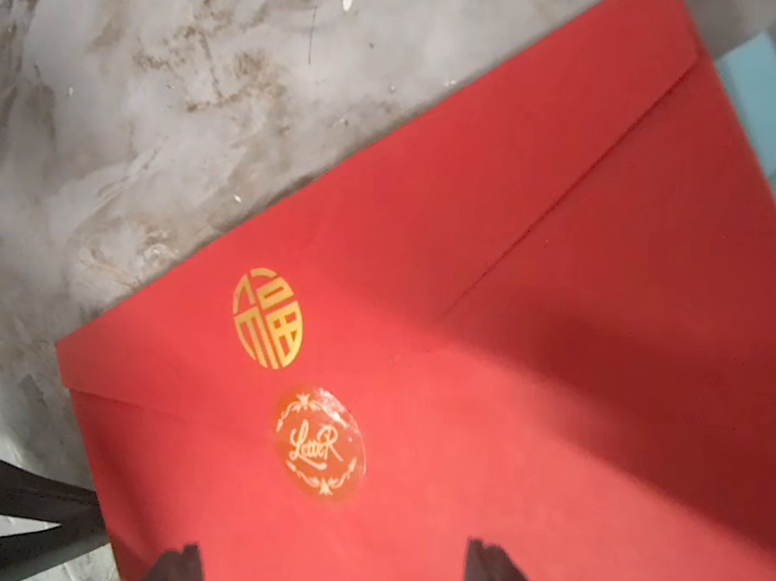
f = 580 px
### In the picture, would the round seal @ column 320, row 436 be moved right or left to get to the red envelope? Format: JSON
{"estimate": "right"}

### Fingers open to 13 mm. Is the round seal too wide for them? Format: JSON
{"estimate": true}

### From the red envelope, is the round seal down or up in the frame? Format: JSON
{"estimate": "down"}

